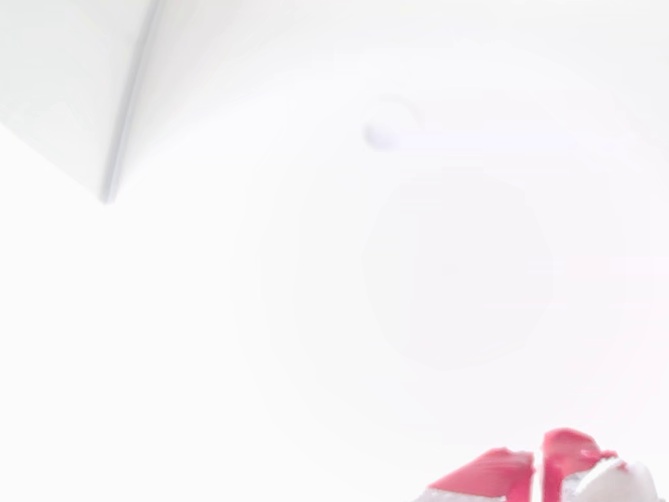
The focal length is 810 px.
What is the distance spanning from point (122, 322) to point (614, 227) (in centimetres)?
18.2

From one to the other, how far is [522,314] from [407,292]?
1.58 inches

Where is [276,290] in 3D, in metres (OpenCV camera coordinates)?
(-0.021, 0.014, 0.283)

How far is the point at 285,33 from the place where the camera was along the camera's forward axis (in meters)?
0.290

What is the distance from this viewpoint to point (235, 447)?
276 mm

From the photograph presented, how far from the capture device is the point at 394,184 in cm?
28.3

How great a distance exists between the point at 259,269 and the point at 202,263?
0.072ft

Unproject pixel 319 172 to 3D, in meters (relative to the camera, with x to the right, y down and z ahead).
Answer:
(-0.006, -0.028, 0.288)

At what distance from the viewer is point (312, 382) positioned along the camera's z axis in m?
0.276

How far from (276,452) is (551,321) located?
0.345 ft

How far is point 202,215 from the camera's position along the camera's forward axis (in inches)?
11.47

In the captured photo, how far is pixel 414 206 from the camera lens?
280 mm

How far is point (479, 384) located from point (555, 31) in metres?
0.137

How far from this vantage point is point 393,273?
27.8 centimetres

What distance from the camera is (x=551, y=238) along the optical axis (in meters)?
0.272

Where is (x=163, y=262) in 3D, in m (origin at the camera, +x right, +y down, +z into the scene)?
(-0.064, 0.004, 0.290)

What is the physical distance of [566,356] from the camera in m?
0.264

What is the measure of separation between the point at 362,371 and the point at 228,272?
0.196 ft
